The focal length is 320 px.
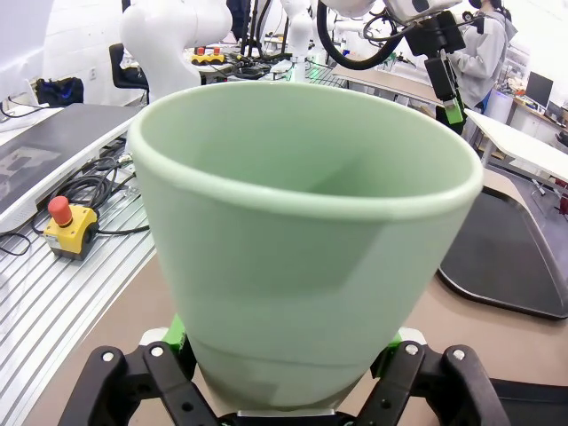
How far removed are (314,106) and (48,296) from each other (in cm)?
51.1

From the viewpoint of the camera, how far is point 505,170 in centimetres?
292.2

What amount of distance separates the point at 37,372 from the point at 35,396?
37mm

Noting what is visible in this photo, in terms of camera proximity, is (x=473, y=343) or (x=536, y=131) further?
(x=536, y=131)

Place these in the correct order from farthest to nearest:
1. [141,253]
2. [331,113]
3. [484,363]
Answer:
[141,253] > [484,363] > [331,113]

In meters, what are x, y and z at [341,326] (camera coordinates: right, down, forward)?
(0.012, 0.022, 0.063)

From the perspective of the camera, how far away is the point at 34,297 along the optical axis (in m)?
0.393

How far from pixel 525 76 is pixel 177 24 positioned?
489.2 centimetres

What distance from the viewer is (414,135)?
94 millimetres

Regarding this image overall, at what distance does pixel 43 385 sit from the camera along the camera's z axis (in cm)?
29.1

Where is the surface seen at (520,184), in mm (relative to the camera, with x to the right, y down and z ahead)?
(2673, -411, 2926)

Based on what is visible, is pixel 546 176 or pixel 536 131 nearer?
pixel 536 131

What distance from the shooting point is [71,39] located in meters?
2.042

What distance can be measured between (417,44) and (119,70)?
2306 mm

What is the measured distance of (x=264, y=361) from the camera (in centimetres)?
7.3

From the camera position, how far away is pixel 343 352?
7.2cm

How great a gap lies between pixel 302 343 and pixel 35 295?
0.534 meters

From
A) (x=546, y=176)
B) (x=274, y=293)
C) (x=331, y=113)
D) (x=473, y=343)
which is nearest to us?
(x=274, y=293)

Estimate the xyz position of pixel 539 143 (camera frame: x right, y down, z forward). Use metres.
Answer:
(1.309, -0.397, 1.243)

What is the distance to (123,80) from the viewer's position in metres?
2.037

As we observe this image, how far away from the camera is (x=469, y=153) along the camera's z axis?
7.0 centimetres

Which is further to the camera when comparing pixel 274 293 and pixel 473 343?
pixel 473 343

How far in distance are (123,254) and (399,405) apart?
20.90 inches
